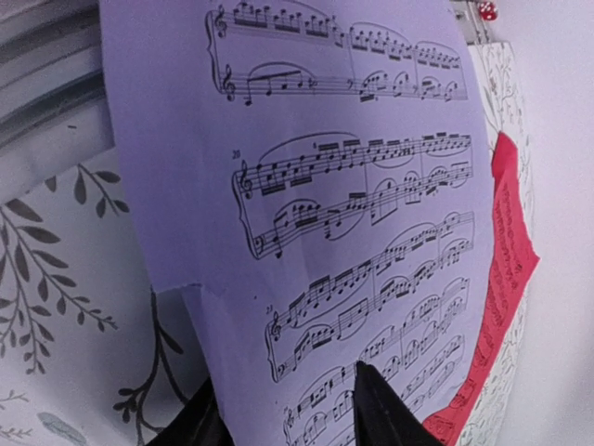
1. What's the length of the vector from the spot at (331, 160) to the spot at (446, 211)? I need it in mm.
I'd say 90 millimetres.
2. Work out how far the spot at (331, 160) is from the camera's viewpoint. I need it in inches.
Its depth is about 4.3 inches.
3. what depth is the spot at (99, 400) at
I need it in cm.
Its depth is about 7.0 centimetres.
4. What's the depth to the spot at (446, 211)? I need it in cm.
Roughly 16.2 centimetres from the viewpoint.
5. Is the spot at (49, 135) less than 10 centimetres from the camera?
yes
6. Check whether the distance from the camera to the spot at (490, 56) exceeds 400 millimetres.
no
